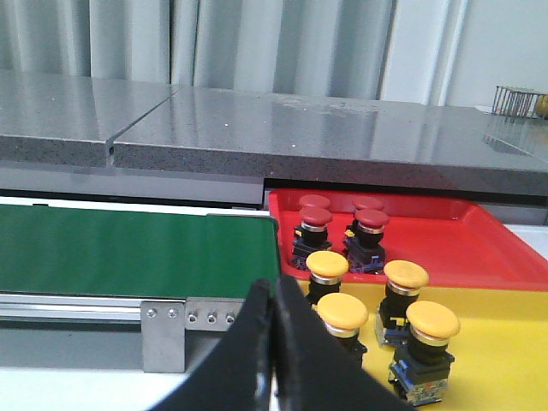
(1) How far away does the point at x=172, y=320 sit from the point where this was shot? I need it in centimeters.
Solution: Around 32.5 centimeters.
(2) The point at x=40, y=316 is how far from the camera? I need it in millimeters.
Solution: It's roughly 320 millimeters from the lens.
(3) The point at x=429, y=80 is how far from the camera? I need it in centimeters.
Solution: Roughly 120.2 centimeters from the viewpoint.
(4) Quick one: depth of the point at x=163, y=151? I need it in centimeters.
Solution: It's roughly 60.5 centimeters from the lens.
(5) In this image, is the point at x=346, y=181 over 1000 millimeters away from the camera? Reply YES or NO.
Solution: NO
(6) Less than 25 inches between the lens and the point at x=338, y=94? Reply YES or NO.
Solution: NO
